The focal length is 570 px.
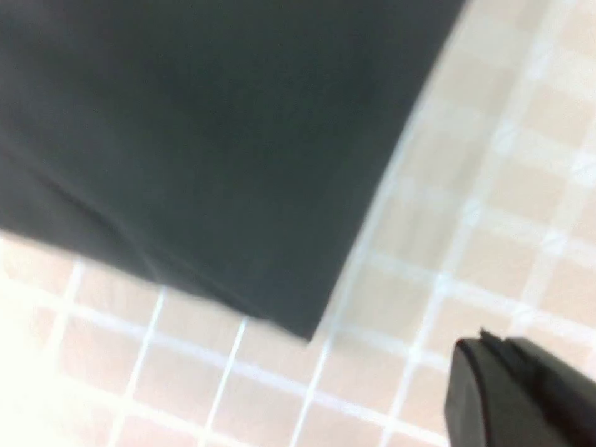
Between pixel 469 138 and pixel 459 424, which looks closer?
pixel 459 424

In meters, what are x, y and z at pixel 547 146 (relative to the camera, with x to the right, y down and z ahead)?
(0.126, -0.039, 0.292)

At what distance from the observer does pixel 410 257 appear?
0.986ft

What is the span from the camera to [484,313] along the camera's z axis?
0.30 metres

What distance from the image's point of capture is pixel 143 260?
0.981ft

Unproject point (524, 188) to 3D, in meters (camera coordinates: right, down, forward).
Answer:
(0.116, -0.018, 0.295)

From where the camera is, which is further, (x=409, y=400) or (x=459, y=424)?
(x=409, y=400)

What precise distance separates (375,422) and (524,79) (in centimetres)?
19.3

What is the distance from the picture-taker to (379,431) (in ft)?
1.01

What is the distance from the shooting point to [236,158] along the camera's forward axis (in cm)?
29.0

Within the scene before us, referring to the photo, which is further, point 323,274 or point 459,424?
point 323,274

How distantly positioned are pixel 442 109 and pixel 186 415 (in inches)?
8.32

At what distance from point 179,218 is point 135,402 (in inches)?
4.16

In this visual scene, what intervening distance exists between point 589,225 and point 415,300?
0.10 m

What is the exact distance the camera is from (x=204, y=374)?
307 millimetres

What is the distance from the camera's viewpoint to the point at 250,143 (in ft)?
0.95

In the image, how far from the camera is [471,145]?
0.29 m

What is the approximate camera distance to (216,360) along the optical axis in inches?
12.06

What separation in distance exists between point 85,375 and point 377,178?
0.19 m

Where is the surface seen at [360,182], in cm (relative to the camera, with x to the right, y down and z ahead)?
(3.2, -2.1, 29.5)

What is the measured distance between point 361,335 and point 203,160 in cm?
12.5
